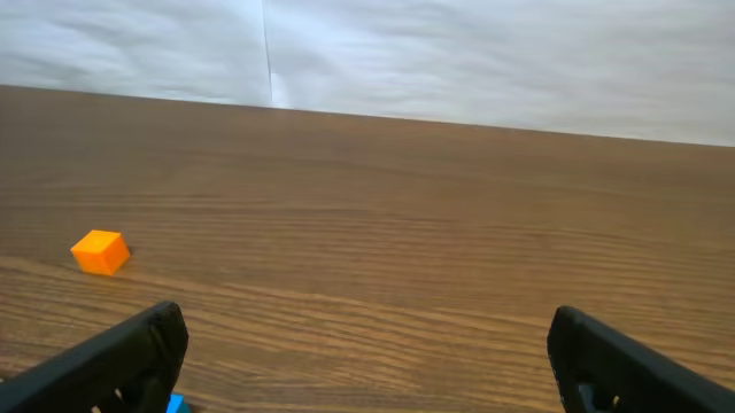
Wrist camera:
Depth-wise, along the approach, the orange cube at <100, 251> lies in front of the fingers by 0.176 metres.
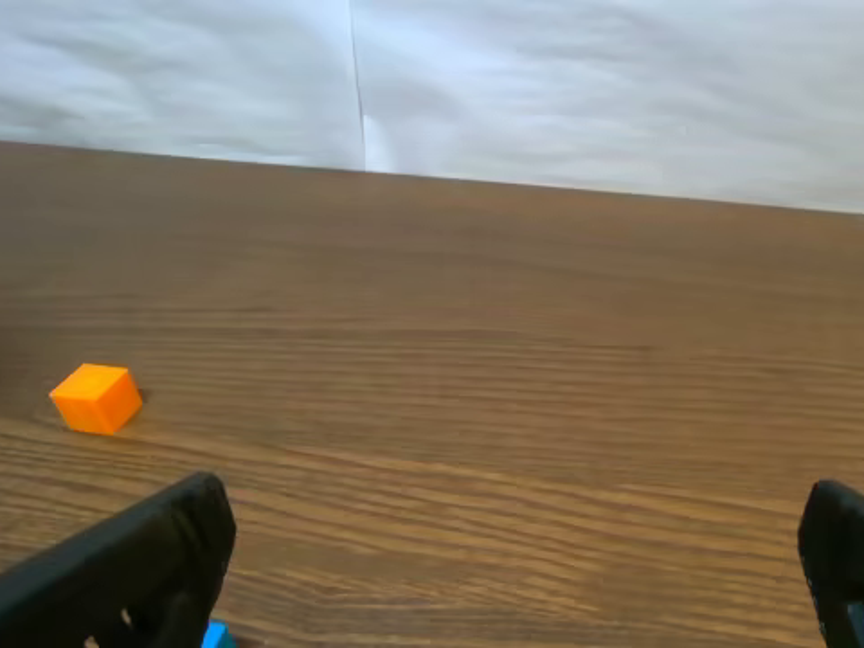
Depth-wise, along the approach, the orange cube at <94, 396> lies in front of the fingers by 0.175 metres.
